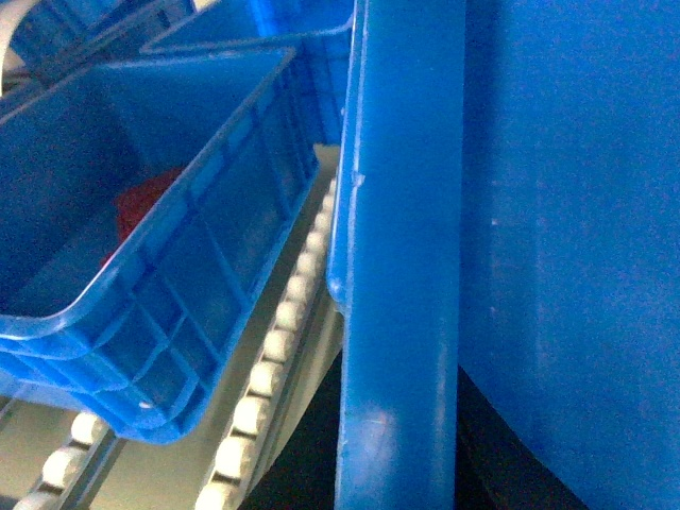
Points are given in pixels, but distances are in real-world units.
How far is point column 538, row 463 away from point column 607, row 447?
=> Approx. 6.3 inches
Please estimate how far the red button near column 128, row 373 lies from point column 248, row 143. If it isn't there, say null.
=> null
